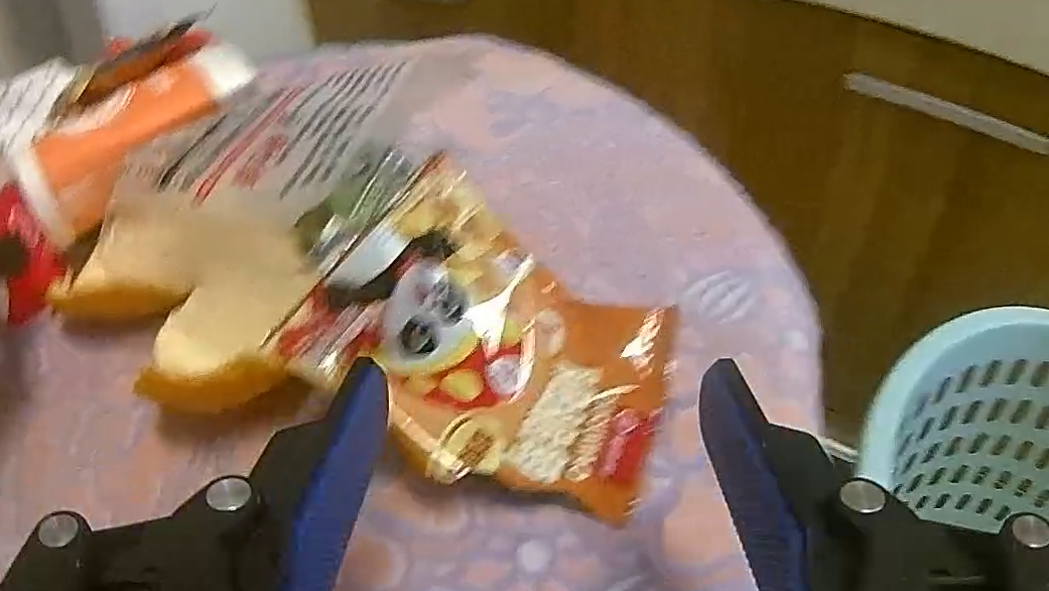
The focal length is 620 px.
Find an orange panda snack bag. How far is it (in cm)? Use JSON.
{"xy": [537, 388], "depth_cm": 17.5}
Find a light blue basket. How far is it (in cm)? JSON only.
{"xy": [1007, 411], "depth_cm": 29.2}
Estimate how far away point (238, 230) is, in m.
0.166
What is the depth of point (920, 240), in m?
0.380
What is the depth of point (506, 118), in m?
0.337
